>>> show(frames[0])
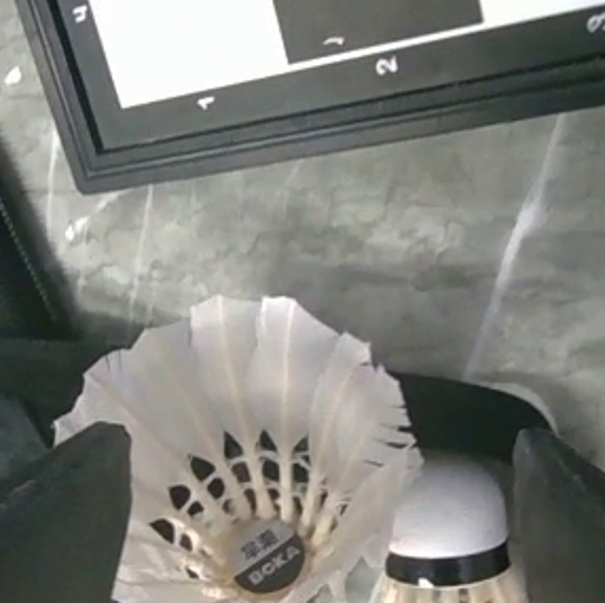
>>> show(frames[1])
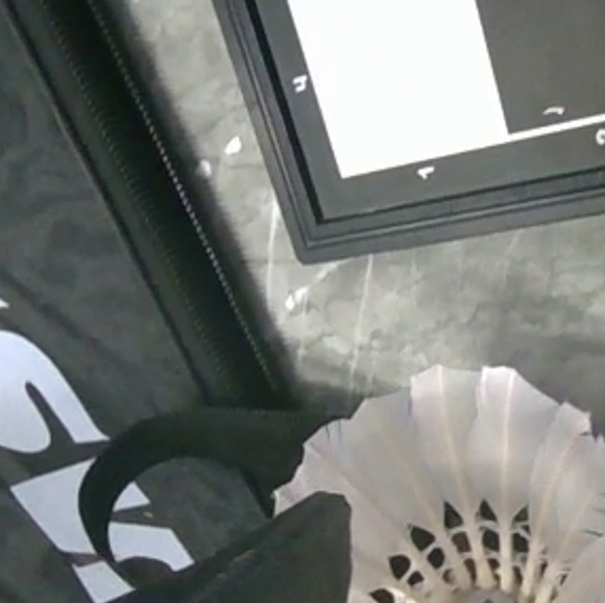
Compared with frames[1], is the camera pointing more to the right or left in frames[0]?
right
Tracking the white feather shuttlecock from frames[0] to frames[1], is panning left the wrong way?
yes
